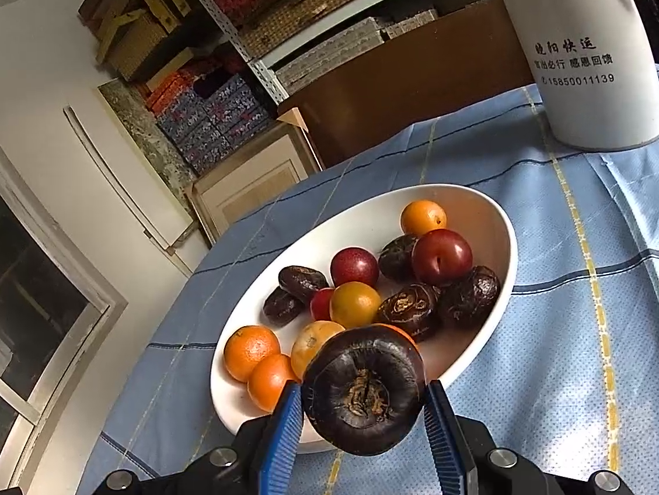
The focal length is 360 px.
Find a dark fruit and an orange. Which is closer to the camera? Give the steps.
Dark fruit: pixel (363, 381), depth ≈ 11.8 cm
Orange: pixel (250, 345), depth ≈ 26.1 cm
Depths: 11.8 < 26.1
Answer: dark fruit
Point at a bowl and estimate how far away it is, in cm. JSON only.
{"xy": [370, 223], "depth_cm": 35.0}
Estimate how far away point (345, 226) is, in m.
0.36
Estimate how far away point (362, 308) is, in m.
0.24
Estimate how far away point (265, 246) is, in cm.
52.7
